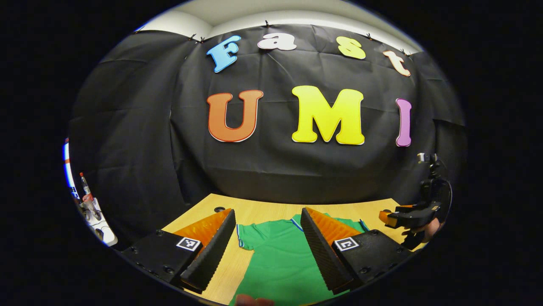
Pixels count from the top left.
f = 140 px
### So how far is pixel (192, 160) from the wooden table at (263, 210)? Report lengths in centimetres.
46.8 cm.

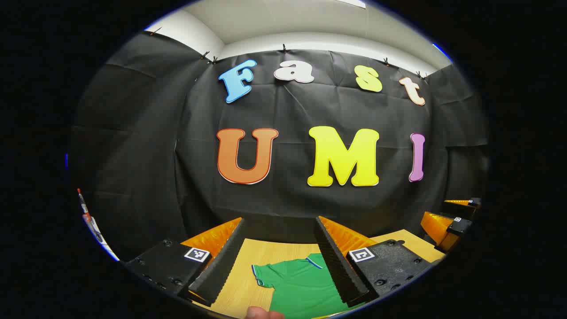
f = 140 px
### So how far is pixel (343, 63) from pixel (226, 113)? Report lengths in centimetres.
79.3 cm.

